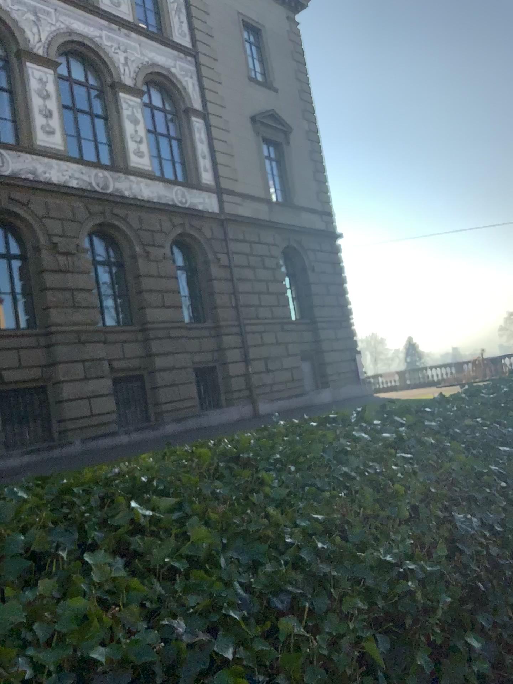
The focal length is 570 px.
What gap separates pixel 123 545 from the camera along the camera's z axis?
1.20 metres

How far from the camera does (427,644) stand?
142 centimetres

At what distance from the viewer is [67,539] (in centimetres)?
116

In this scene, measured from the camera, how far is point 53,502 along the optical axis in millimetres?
1299

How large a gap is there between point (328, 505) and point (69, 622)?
2.66 feet

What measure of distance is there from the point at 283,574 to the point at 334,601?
117 millimetres

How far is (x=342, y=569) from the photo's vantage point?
1.32m

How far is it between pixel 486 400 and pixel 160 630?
259 centimetres

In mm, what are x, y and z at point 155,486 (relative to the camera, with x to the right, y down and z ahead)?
(-263, 398, 1503)

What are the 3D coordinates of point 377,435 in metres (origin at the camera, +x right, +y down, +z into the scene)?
(0.47, 0.39, 2.23)

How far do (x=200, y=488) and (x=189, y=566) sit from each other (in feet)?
0.89

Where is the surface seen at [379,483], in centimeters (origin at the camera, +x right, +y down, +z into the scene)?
(39, 47, 181)

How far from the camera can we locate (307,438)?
2.08 m

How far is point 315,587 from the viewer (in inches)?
48.3

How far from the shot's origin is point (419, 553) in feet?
5.14

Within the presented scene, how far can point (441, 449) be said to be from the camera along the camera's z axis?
2.26 meters
